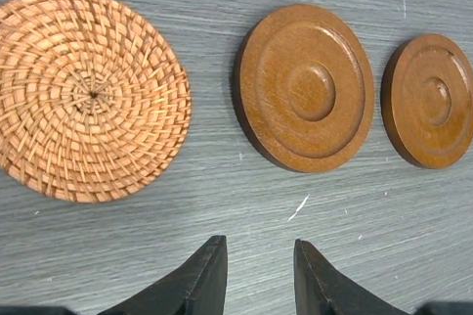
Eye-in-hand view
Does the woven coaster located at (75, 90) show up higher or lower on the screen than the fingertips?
higher

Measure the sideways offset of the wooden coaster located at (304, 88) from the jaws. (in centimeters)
right by 3

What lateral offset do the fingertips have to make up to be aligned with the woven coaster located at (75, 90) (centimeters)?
left by 9

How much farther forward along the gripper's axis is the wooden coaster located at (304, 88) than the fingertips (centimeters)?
14

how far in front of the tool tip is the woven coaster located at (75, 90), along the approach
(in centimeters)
8

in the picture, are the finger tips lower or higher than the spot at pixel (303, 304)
higher

